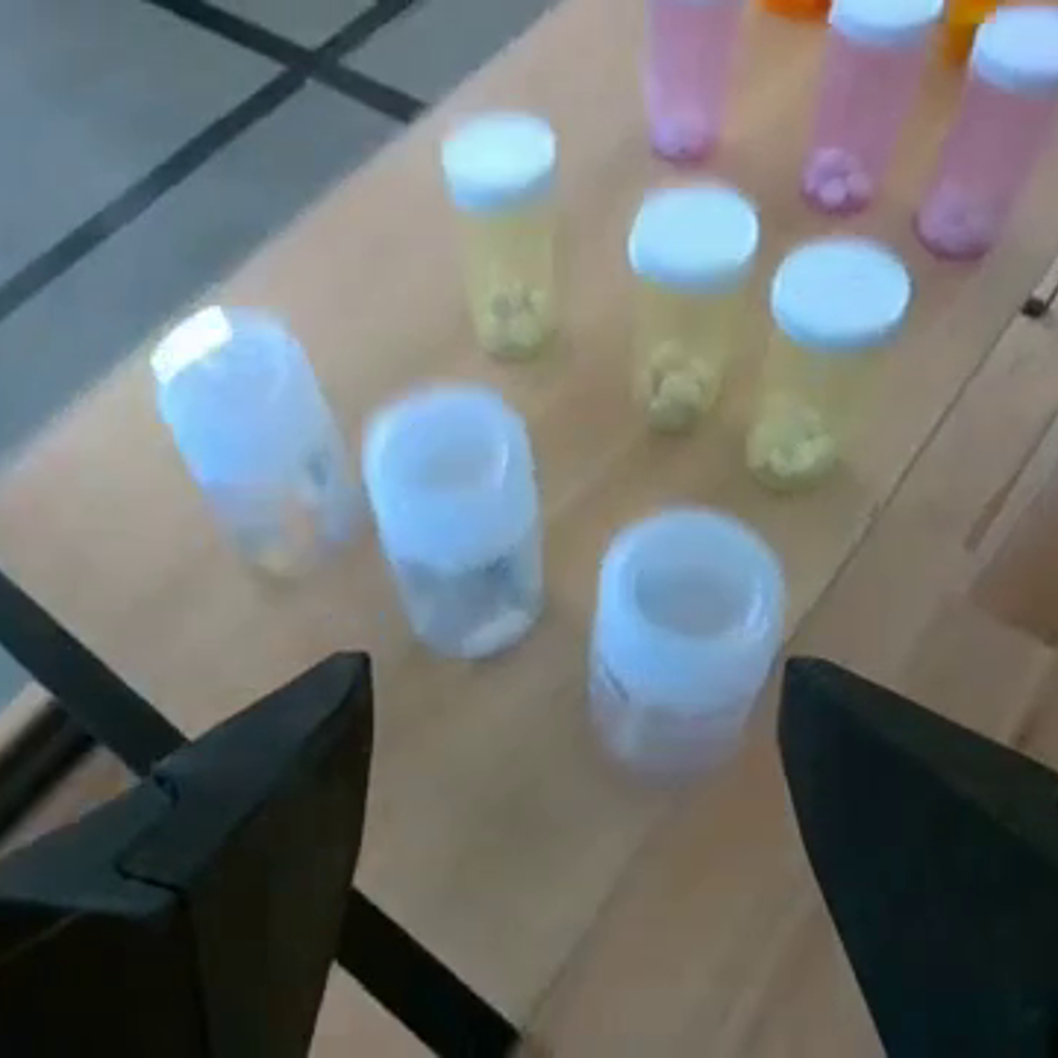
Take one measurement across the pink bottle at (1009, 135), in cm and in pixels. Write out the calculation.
Actual size ≈ 2.5 cm
Opposite edges: (960, 110), (1041, 152)
Apparent size = sqrt((1041 - 960)^2 + (152 - 110)^2) = 91 px
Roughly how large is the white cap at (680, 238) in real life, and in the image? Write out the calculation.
Actual size ≈ 2.7 cm
Opposite edges: (630, 238), (756, 238)
Apparent size = 756 - 630 = 126 px
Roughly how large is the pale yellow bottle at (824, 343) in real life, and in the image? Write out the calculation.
Actual size ≈ 6.3 cm
Opposite edges: (778, 490), (857, 238)
Apparent size = sqrt((857 - 778)^2 + (490 - 238)^2) = 264 px
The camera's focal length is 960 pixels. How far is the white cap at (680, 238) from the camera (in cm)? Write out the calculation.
Distance = focal length * actual size / apparent size = 960 * 2.7 / 126 = 20.6 cm
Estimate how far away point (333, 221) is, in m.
0.30
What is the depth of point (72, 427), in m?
0.27
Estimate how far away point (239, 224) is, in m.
1.68
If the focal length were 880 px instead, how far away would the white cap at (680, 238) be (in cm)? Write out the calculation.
Distance = focal length * actual size / apparent size = 880 * 2.7 / 126 = 18.9 cm
